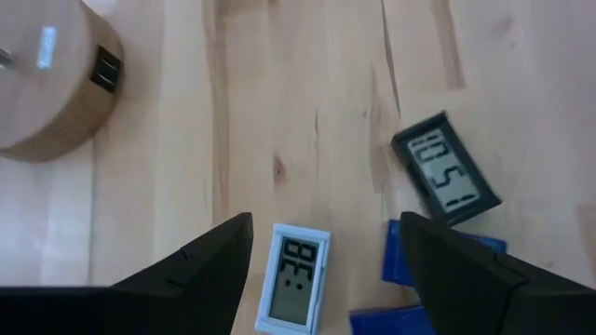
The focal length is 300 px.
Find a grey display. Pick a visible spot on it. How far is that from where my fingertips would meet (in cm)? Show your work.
Where the fingertips would meet: at (328, 222), depth ≈ 11.0 cm
Grey display: at (429, 147), depth ≈ 17.4 cm
Ahead = object depth − fingertip depth = 17.4 − 11.0 = 6.4 cm
Right of the fingertips ≈ 6.5 cm
Down from the fingertips ≈ -3.2 cm
Total distance = √(ahead² + right² + down²) = √(6.4² + 6.5² + (-3.2)²) = 9.7 cm
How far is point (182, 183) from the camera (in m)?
0.21
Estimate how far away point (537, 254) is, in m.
0.17
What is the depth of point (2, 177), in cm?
23.9
